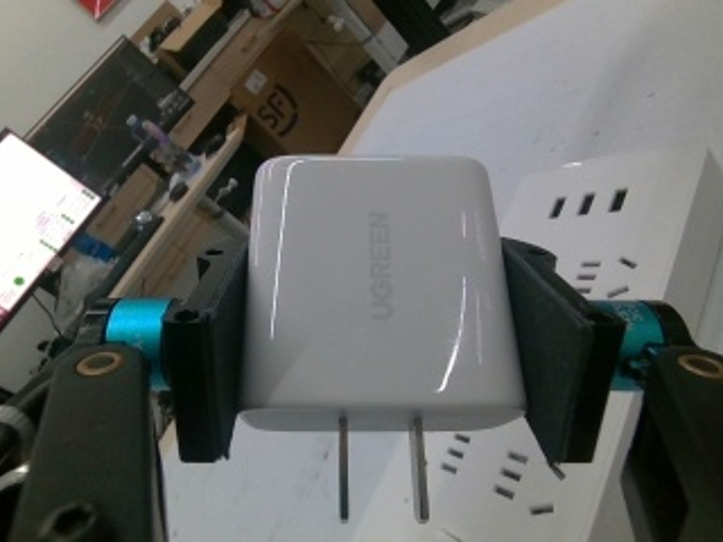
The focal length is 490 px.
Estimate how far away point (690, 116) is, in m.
0.247
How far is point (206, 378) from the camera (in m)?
0.077
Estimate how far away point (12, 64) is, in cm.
262.4
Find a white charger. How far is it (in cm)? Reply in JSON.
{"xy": [382, 344], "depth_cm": 9.2}
